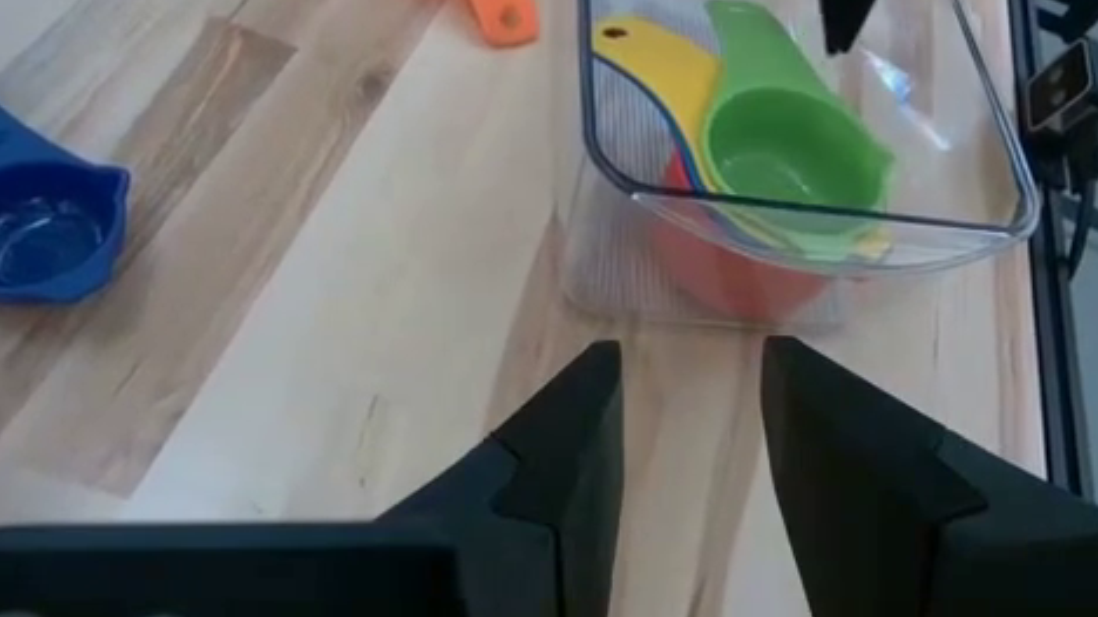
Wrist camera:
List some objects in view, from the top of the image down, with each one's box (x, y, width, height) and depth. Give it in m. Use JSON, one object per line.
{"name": "green measuring cup", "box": [699, 0, 195, 253], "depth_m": 0.304}
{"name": "yellow measuring cup", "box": [591, 14, 298, 246], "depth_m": 0.292}
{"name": "red measuring cup", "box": [650, 155, 185, 169], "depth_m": 0.296}

